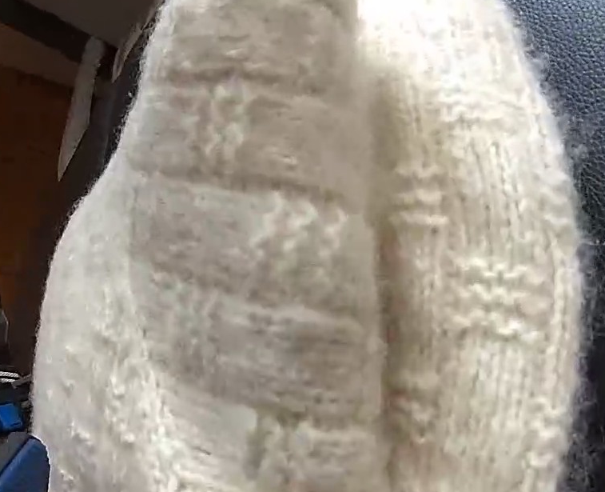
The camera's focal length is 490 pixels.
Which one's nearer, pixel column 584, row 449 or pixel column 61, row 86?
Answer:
pixel column 584, row 449
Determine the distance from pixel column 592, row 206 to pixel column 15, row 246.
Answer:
about 1528 millimeters
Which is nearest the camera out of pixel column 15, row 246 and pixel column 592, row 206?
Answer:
pixel column 592, row 206
